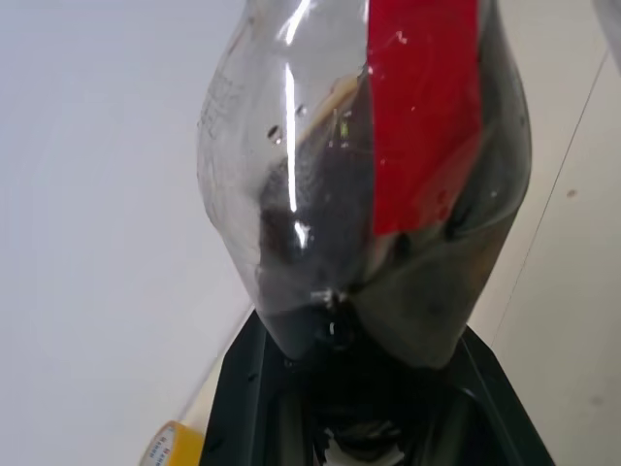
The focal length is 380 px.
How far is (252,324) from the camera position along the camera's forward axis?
2.86 inches

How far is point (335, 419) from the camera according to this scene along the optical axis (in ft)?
0.219

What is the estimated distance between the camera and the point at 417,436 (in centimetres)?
6.5

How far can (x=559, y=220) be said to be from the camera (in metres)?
0.246

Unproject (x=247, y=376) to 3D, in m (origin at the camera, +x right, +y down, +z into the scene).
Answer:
(-0.010, 0.023, 0.063)

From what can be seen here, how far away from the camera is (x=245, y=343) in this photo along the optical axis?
70mm

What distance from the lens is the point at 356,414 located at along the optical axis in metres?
0.066

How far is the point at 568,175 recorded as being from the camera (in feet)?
0.863

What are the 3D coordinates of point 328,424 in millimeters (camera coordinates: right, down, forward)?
(3, 34, 67)

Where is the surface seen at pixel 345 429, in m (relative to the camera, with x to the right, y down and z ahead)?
(0.006, 0.035, 0.067)

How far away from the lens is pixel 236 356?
0.220ft

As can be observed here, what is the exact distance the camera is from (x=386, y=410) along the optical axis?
0.066 meters
